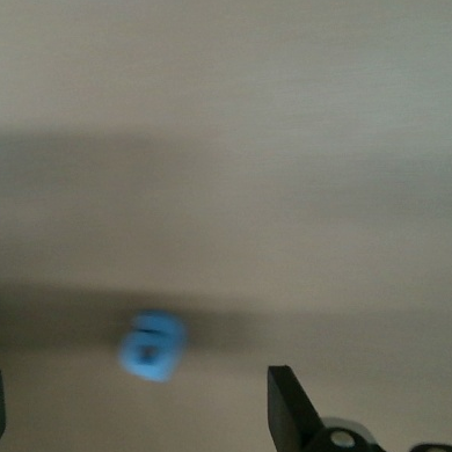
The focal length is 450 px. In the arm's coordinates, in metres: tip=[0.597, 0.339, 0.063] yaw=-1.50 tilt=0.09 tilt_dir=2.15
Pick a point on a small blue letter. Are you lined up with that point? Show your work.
Small blue letter: pixel (152, 347)
Going straight down, the gripper lands at: (152, 311)
Error right in the image ≈ 0.000 m
Error up in the image ≈ -0.019 m
Image right, in the arm's axes = (cos(yaw), sin(yaw)) = (cos(-1.50), sin(-1.50)) = (0.071, -0.997)
Image up, in the arm's axes = (-sin(yaw), cos(yaw)) = (0.997, 0.071)
Move = error right × image right + error up × image up = 0.000 × (0.071, -0.997) + (-0.019) × (0.997, 0.071) = (-0.019, -0.001) m
Target = tip + move = (0.597, 0.339) + (-0.019, -0.001) = (0.578, 0.338) m
Length of the move = √((-0.019)² + (-0.001)²) = 0.019 m
Lined up (within 0.02 m)? 0.019 < 0.02, so yes
